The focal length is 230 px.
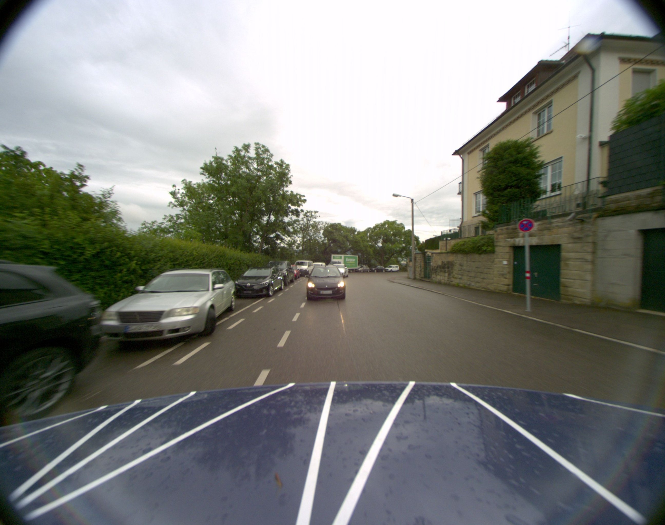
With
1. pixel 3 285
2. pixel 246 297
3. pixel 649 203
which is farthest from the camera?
pixel 246 297

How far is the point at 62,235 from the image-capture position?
6491mm

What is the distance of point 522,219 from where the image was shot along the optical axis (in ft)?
37.6

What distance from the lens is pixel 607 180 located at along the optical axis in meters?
7.14

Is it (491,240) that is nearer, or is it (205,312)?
(205,312)

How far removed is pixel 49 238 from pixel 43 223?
56cm

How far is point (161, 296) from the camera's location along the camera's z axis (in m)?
6.28

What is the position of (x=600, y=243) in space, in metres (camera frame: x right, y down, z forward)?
(8.22, -0.65, 7.19)

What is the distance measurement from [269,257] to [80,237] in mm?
19500

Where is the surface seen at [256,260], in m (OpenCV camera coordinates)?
(-7.22, -0.39, 21.95)

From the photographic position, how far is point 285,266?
18.5 meters

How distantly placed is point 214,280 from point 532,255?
1222 cm

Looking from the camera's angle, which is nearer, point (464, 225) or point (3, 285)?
point (3, 285)

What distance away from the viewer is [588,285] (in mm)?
7505

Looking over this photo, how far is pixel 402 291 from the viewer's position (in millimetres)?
13957

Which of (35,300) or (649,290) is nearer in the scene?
(35,300)

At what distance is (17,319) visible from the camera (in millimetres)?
2377

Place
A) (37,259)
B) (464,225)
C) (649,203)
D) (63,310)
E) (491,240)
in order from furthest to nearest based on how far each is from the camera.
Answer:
(464,225)
(491,240)
(649,203)
(37,259)
(63,310)

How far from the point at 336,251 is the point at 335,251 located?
491 millimetres

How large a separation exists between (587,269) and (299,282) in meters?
16.9

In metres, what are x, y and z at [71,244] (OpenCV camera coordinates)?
(-7.12, -0.55, 6.34)

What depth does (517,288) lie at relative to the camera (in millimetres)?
10597

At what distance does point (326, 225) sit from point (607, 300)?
143ft
